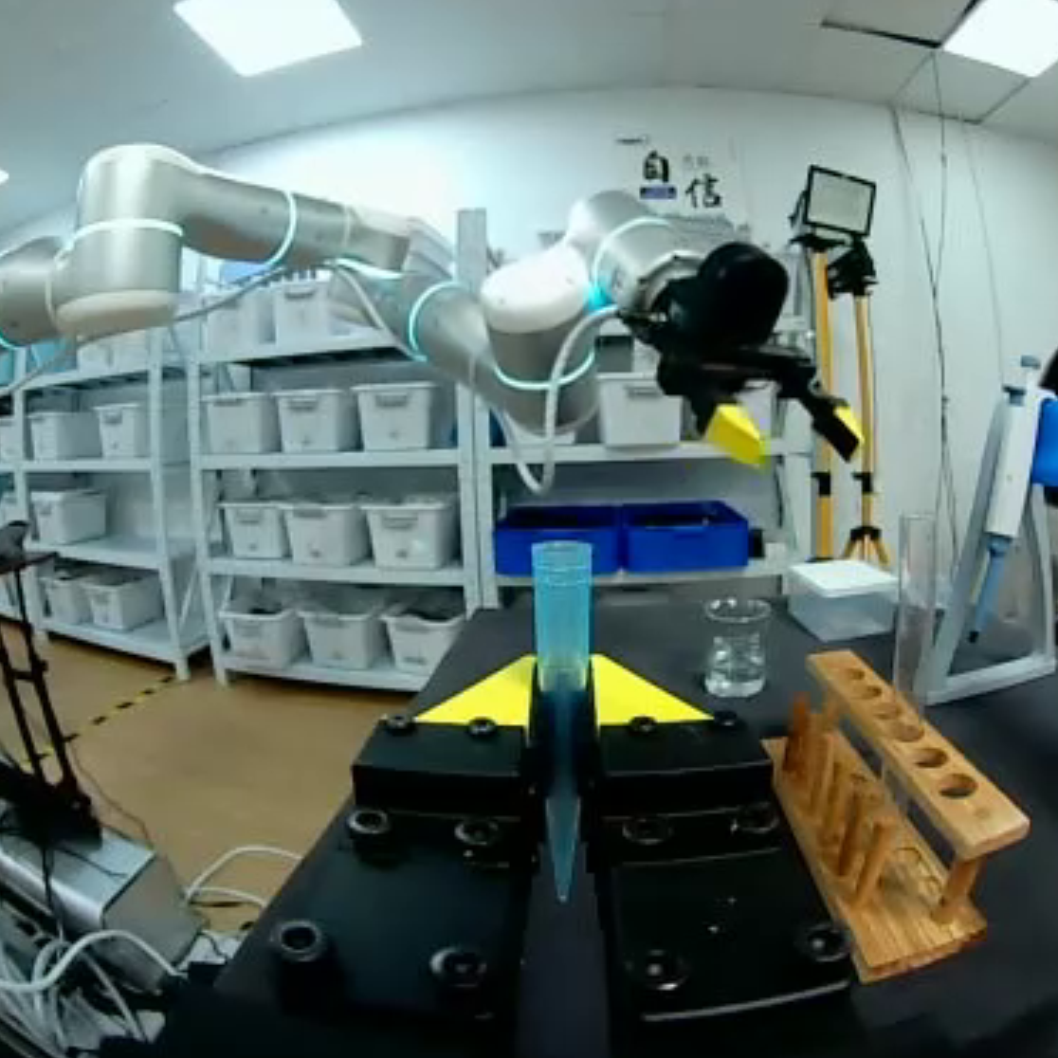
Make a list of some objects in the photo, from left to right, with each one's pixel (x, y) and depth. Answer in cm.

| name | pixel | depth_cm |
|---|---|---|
| white storage bin | [55, 436] | 212.2 |
| white storage bin | [72, 516] | 222.3 |
| white storage bin | [120, 598] | 219.4 |
| white storage bin | [123, 428] | 206.6 |
| white storage bin | [237, 422] | 209.6 |
| white storage bin | [254, 530] | 214.7 |
| white storage bin | [260, 629] | 205.3 |
| white storage bin | [308, 419] | 210.1 |
| white box | [314, 530] | 205.3 |
| white storage bin | [337, 638] | 208.4 |
| white metal shelf | [365, 573] | 203.9 |
| white storage bin | [393, 416] | 205.5 |
| white storage bin | [416, 533] | 201.9 |
| white box | [416, 641] | 205.8 |
| blue plastic bin | [524, 527] | 220.3 |
| white storage bin | [635, 410] | 191.2 |
| blue plastic bin | [678, 536] | 191.7 |
| glass beaker | [738, 661] | 51.4 |
| wooden test tube rack | [905, 908] | 19.4 |

